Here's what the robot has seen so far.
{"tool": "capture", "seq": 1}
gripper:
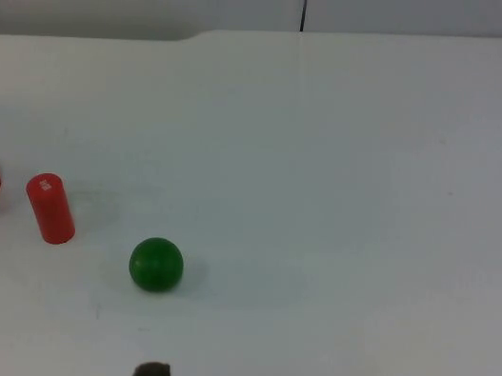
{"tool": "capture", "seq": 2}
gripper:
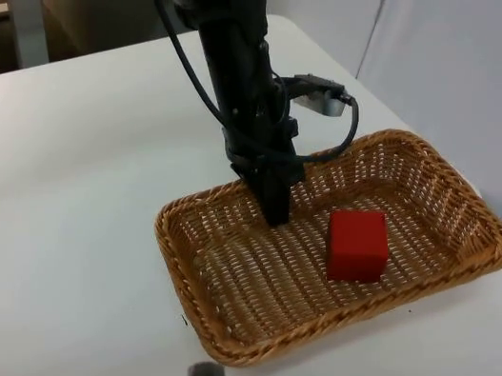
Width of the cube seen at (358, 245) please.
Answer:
about 6.0 cm
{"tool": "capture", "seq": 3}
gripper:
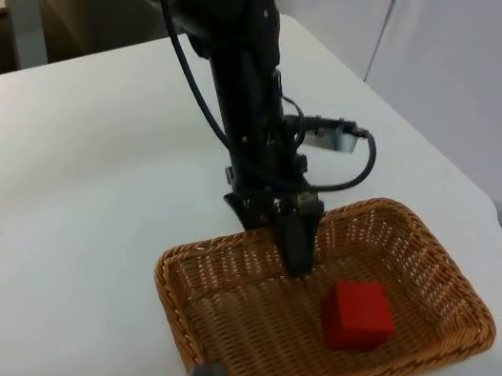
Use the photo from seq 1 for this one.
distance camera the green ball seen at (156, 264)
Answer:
about 44.7 cm
